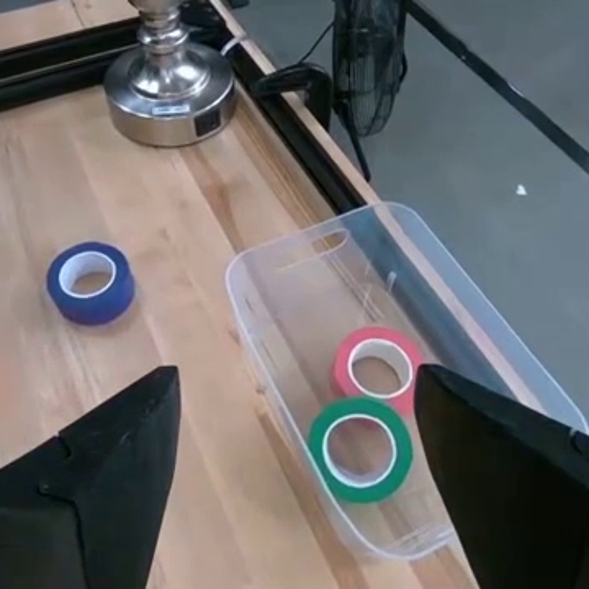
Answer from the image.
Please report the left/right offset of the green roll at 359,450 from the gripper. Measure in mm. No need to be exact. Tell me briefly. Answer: Looks like 55 millimeters to the right.
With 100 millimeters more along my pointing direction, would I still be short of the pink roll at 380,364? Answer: yes
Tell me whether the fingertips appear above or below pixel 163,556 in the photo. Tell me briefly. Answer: In the photo, the fingertips are above pixel 163,556.
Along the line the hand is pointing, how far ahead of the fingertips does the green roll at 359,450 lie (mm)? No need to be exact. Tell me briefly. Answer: That'd be 184 millimeters.
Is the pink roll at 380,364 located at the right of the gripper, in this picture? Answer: yes
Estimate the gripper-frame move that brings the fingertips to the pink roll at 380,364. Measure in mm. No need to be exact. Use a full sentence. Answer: Move 75 millimeters to the right, 117 millimeters down and 230 millimeters forward.
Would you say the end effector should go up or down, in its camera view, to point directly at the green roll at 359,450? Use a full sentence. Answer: It has to go down to point at the green roll at 359,450.
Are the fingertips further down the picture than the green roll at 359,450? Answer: No.
